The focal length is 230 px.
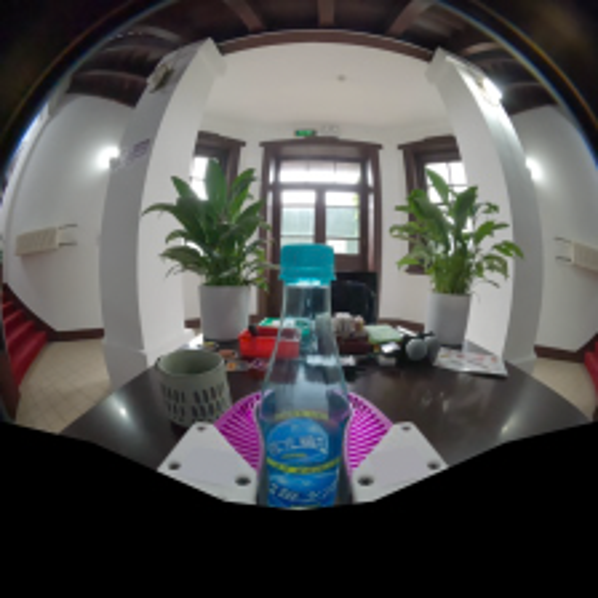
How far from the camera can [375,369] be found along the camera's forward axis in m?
0.475

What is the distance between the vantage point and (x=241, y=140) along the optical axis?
312.4 cm

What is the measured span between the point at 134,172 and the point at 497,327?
235.5cm

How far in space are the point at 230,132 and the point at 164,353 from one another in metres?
3.532

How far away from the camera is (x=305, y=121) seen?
2.962 meters

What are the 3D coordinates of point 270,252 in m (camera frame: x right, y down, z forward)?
(-0.469, -0.720, 3.639)

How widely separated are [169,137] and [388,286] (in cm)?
328.2

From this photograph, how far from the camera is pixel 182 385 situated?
242mm

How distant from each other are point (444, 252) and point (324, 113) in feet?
10.962

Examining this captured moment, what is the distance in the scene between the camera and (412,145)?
2720 mm

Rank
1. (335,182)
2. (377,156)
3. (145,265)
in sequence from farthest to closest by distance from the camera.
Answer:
(335,182)
(377,156)
(145,265)

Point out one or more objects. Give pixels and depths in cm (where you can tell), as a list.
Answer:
- bottle [303,401]
- dark round desk [121,415]: 24.7 cm
- leafy plant [214,236]: 57.2 cm
- pale ribbed cup [190,388]: 24.5 cm

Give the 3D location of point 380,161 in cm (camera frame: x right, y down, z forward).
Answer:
(124.7, -212.7, 303.7)

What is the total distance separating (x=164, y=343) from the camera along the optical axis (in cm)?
127.7

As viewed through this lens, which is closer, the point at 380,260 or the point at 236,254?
the point at 236,254

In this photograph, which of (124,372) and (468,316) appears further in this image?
(124,372)

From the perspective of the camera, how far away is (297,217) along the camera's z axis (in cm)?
359.5

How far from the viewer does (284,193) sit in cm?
354.2
